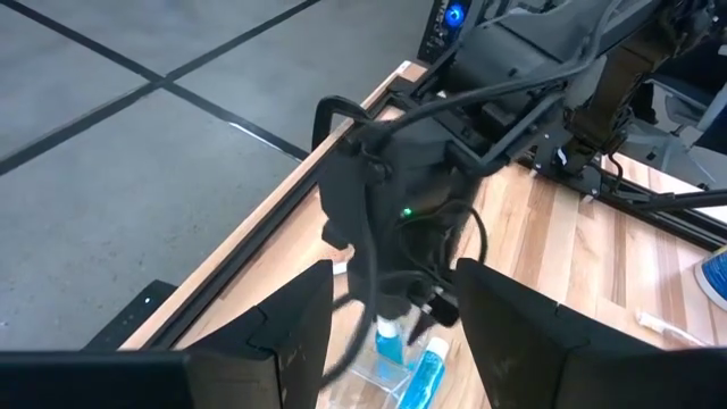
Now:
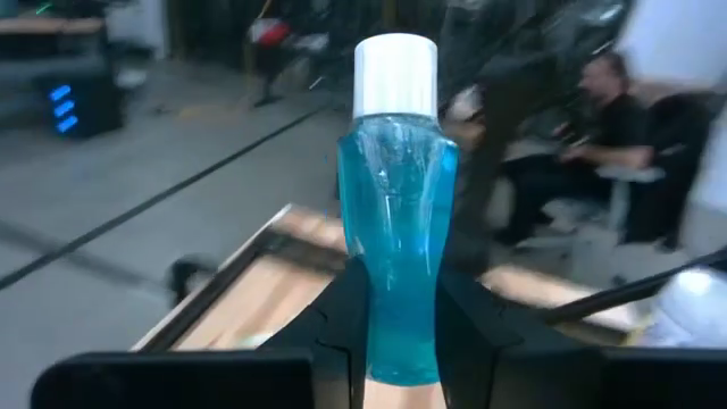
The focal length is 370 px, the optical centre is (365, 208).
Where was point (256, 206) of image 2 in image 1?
[334, 58]
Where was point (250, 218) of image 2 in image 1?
[329, 71]
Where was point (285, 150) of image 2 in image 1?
out of view
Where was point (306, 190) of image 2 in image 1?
[385, 47]
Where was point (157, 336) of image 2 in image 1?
[318, 160]
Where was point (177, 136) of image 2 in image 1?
out of view
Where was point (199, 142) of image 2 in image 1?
out of view
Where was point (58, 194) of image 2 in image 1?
[148, 24]
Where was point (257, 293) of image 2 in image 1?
hidden
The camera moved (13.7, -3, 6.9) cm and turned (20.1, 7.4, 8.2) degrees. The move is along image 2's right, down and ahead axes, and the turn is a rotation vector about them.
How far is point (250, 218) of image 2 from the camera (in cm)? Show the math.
In image 1: (329, 71)
Lens distortion: small
With the camera's turn undone = (329, 71) rotated by (-20.1, -7.4, -8.2) degrees = (274, 214)
Disparity in x = 274 - 250 = 24 px
Pixels from centre = 274 - 365 = -91 px
Depth = (focal length * move right - pixels from centre * move ahead) / disparity = (370 * 13.7 - (-91) * 6.9) / 24 = (5069 - (-627.9)) / 24 = 5696.9 / 24 = 237.4 cm
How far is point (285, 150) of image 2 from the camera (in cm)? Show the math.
In image 1: out of view, so can't triangulate
Depth ~ 343.7 cm
